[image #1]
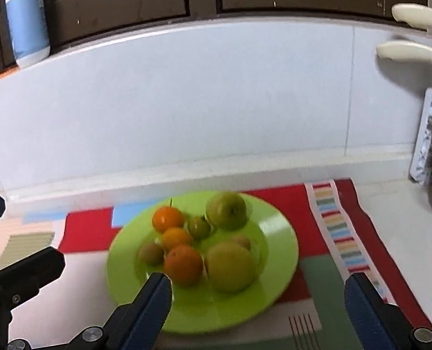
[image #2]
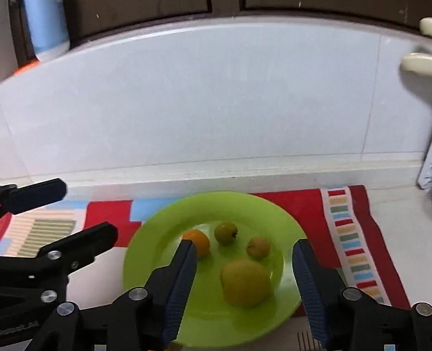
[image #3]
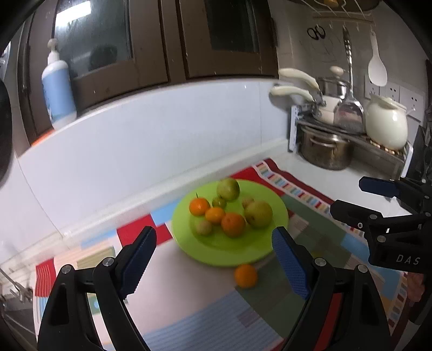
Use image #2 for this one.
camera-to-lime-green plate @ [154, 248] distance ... 30.7 cm
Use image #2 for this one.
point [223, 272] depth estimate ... 23.4 cm
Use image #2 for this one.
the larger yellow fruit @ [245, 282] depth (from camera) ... 22.0 cm
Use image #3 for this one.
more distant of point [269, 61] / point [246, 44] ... point [269, 61]
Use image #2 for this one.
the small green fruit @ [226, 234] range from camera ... 30.2 cm
